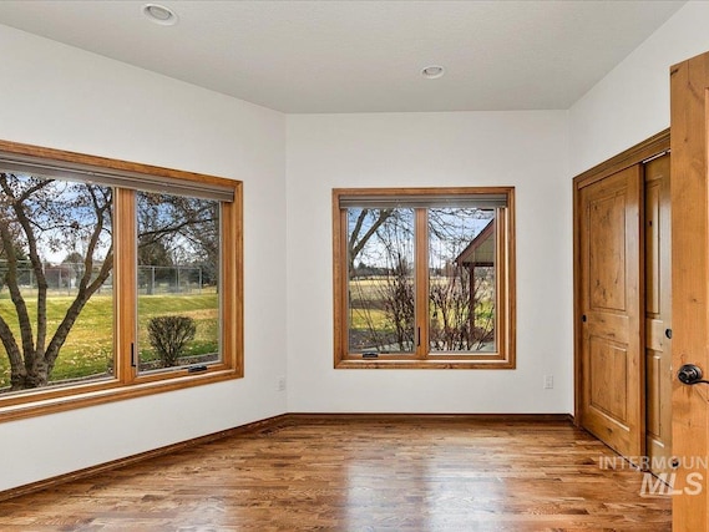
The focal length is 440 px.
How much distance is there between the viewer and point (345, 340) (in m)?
4.01

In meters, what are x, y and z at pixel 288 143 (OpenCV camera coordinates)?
(-0.59, -1.09, 3.94)

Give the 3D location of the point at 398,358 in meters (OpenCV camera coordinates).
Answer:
(0.39, 0.83, 3.98)

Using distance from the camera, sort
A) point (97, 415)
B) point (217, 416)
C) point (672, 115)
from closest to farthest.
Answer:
point (672, 115), point (97, 415), point (217, 416)

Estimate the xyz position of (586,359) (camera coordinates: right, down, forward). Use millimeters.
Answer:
(1856, 748, 3548)

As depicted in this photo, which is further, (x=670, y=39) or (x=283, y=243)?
(x=283, y=243)

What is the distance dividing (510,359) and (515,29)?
257 centimetres

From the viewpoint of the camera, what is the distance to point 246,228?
369 cm

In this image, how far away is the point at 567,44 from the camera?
9.00ft

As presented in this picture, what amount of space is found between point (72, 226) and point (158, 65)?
1.24 meters

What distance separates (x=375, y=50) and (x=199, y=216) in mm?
1824

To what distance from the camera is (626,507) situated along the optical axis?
7.90 ft

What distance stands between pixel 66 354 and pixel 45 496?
0.84 metres

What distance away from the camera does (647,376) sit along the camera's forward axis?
2.86 m

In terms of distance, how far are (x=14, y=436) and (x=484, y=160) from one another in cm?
387

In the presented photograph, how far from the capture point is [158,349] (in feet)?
10.9

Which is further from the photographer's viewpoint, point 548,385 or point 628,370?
point 548,385

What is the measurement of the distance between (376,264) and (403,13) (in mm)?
2117

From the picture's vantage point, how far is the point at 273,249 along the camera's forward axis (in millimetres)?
3862

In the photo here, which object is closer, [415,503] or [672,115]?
[672,115]

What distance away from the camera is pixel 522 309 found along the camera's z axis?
3863mm

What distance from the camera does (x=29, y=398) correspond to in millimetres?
2694

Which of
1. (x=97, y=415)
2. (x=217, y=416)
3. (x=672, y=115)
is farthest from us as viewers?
(x=217, y=416)
